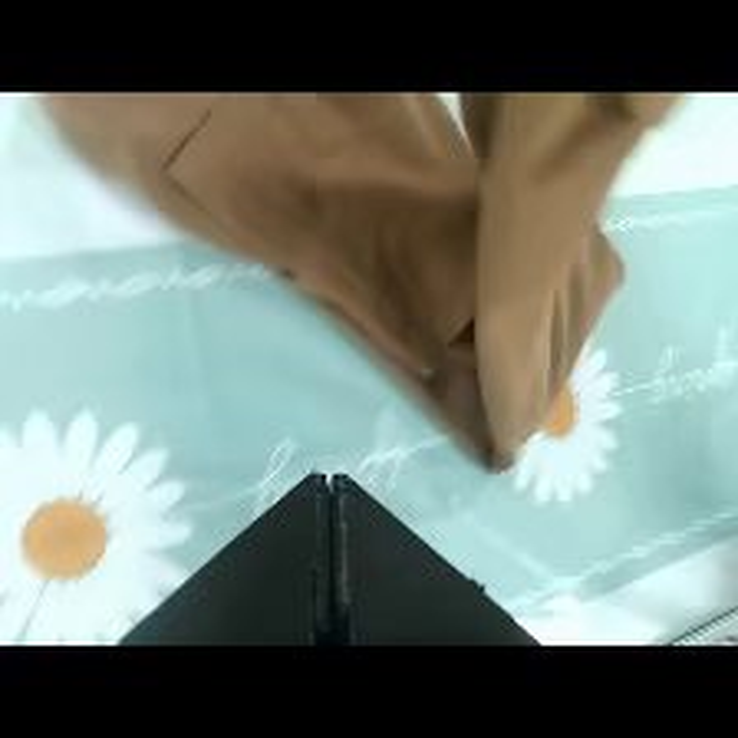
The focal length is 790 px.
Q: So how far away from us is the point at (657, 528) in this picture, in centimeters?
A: 56 centimeters
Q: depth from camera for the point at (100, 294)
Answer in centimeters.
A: 37 centimeters
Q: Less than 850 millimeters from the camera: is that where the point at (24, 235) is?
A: Yes
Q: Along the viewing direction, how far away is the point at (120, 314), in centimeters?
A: 38 centimeters
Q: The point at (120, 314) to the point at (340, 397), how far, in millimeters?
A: 127 millimeters
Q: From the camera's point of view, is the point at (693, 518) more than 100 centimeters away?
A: No
